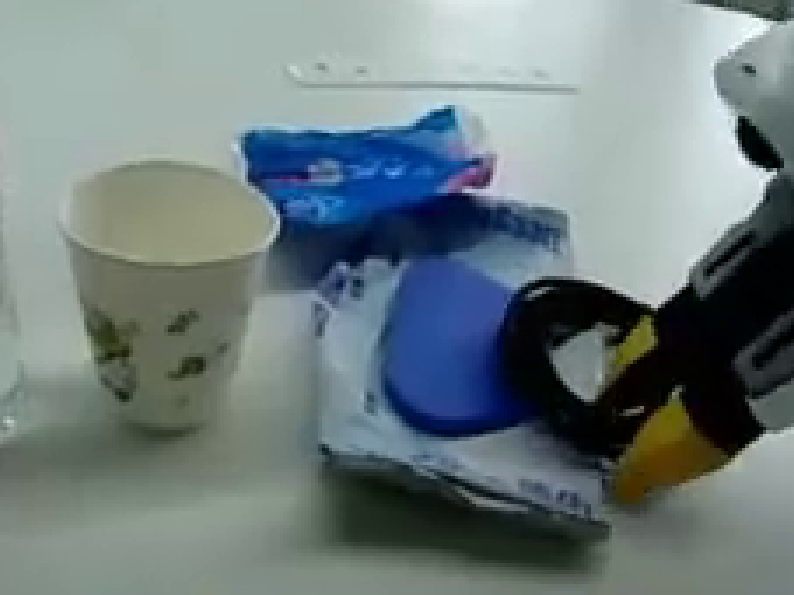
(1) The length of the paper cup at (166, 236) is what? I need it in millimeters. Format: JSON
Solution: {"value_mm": 90}
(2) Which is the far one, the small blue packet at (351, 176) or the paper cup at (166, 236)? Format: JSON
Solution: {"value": "small blue packet"}
